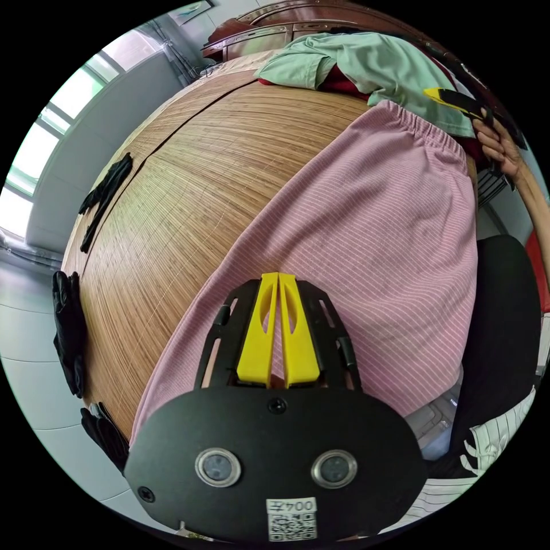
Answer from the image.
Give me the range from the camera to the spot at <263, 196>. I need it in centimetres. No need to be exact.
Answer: 22 cm
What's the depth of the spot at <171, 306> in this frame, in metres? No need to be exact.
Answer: 0.22 m
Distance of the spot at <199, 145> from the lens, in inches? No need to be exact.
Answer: 11 in
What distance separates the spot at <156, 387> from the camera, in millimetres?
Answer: 190 mm
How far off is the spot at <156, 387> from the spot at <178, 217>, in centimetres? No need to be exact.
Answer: 30 cm
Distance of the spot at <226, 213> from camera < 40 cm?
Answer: yes
